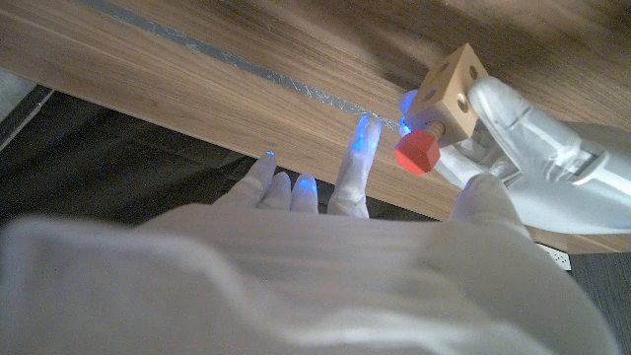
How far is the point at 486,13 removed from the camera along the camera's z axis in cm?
18.9

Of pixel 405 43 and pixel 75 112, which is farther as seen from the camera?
pixel 75 112

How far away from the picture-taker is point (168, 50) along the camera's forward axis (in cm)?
29.2

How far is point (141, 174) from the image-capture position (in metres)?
0.45

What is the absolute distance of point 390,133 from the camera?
0.35m

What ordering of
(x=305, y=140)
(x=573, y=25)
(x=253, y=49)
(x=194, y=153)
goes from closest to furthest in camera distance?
1. (x=573, y=25)
2. (x=253, y=49)
3. (x=305, y=140)
4. (x=194, y=153)

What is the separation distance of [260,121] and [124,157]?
0.983ft

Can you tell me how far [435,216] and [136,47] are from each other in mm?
715

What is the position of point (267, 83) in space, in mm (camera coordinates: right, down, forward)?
(-72, -132, 307)

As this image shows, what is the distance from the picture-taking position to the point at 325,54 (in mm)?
252

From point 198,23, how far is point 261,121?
15.9 centimetres

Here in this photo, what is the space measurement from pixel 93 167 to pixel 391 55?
0.56 meters

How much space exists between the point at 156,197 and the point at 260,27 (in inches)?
15.12

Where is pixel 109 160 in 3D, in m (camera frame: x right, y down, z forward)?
(-0.415, -0.045, 0.435)

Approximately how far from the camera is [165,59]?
0.30 metres

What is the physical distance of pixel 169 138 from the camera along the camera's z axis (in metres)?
0.48

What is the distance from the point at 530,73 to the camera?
22.5 cm

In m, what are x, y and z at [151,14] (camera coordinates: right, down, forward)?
(-0.191, -0.179, 0.249)

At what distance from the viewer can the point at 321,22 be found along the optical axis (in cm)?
22.1

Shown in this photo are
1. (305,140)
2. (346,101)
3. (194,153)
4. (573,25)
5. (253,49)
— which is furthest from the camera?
(194,153)

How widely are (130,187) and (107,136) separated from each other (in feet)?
0.36

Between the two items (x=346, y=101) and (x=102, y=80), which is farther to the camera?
(x=102, y=80)

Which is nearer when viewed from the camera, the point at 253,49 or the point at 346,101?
the point at 253,49
